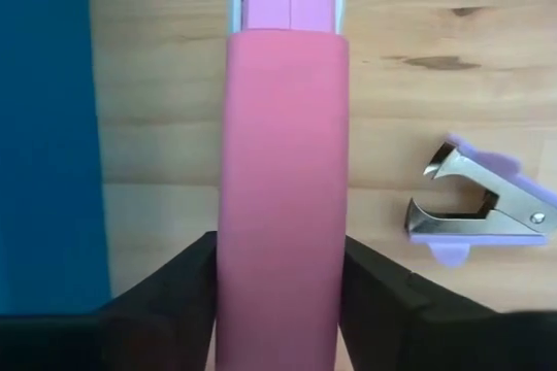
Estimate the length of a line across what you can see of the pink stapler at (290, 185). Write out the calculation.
Real size ≈ 3.1 cm
Edges: (222, 182), (346, 188)
Apparent size = √((346 − 222)² + (188 − 182)²) = 124 px
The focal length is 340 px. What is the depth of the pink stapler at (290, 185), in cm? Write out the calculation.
Depth = focal length × real size ÷ apparent size = 340 × 3.1 ÷ 124 = 8.5 cm
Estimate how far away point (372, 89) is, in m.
0.134
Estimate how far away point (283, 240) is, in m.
0.083
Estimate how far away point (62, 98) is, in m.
0.118
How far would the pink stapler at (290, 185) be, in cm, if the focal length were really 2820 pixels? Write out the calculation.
Depth = focal length × real size ÷ apparent size = 2820 × 3.1 ÷ 124 = 70.5 cm
